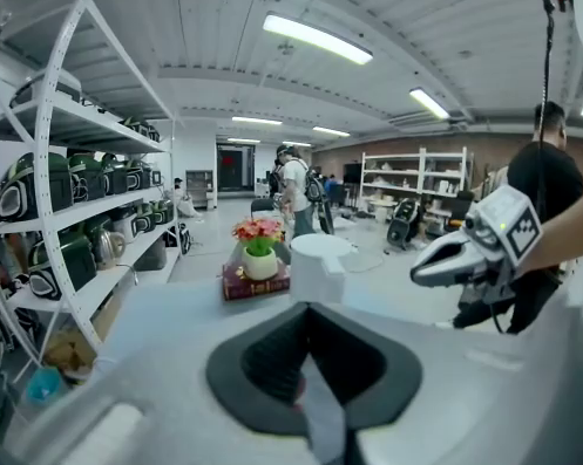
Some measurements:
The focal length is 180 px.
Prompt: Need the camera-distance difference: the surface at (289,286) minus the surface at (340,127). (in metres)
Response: -4.07 meters.

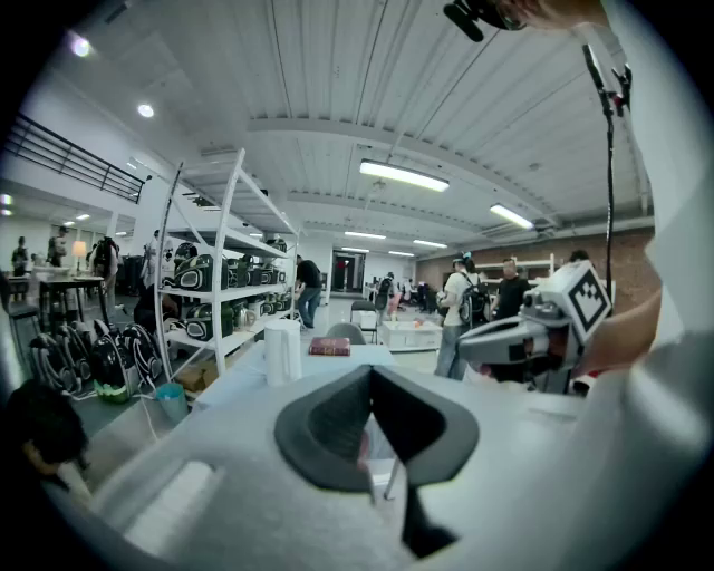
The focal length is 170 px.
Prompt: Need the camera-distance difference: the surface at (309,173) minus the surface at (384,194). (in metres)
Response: -0.62 meters.

